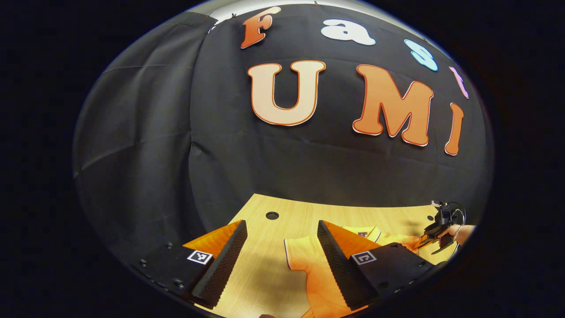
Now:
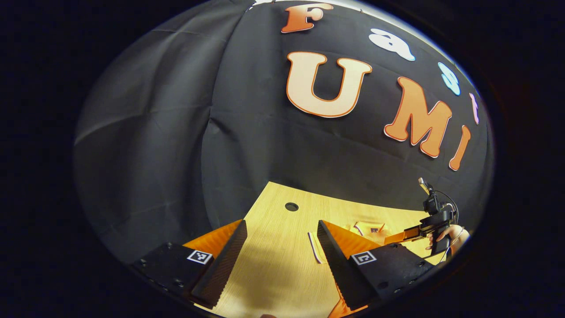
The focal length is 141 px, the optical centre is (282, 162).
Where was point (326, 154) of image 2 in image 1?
[300, 161]
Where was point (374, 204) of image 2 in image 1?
[365, 206]
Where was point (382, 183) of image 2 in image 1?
[368, 182]
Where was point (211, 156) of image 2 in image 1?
[198, 175]
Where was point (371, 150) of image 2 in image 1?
[345, 151]
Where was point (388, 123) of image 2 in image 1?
[356, 119]
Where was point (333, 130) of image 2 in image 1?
[301, 137]
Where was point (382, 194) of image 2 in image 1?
[371, 194]
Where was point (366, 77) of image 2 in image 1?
[321, 75]
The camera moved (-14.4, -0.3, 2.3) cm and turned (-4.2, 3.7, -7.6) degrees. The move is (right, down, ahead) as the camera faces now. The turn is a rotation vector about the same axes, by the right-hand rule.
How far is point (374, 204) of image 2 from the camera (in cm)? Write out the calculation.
In image 1: (365, 206)
Lens distortion: too large to triangulate
Estimated depth ≈ 60.7 cm
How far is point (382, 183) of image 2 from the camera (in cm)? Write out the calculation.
In image 1: (368, 182)
Lens distortion: too large to triangulate
Estimated depth ≈ 53.7 cm
